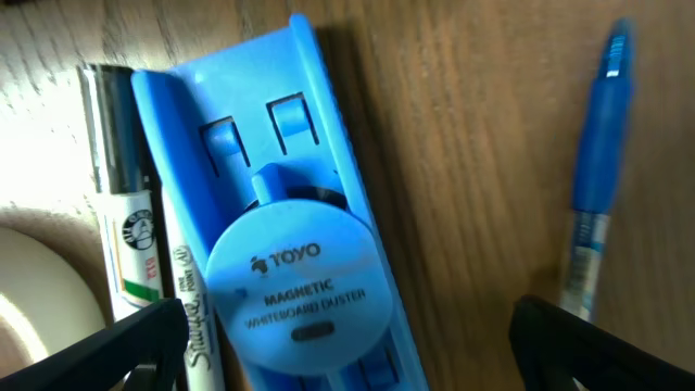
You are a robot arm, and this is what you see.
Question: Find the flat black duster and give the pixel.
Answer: I can't spot any flat black duster.

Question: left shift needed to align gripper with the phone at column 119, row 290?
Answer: This image doesn't seem to have a phone in it.

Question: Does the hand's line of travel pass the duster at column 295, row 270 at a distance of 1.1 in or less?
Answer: yep

